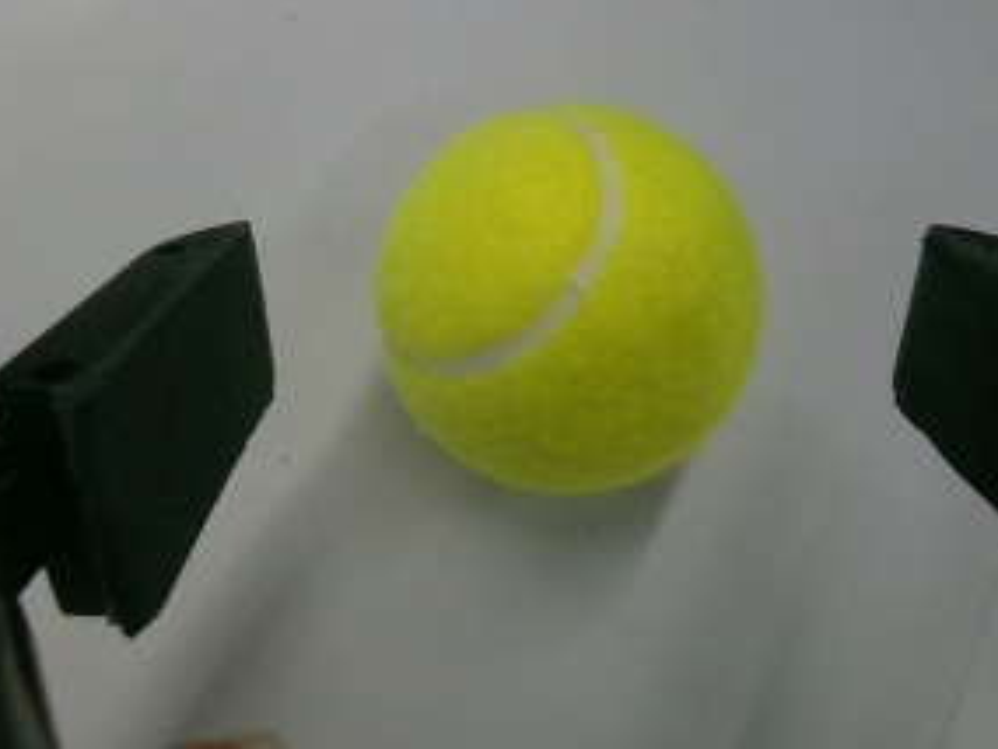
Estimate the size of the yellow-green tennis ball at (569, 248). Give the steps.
Physical size: about 6.1 cm
Endpoints: (569, 106), (569, 491)
Size in pixels = 491 - 106 = 385 px
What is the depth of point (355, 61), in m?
0.186
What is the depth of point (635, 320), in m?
0.106
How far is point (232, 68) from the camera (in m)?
0.178
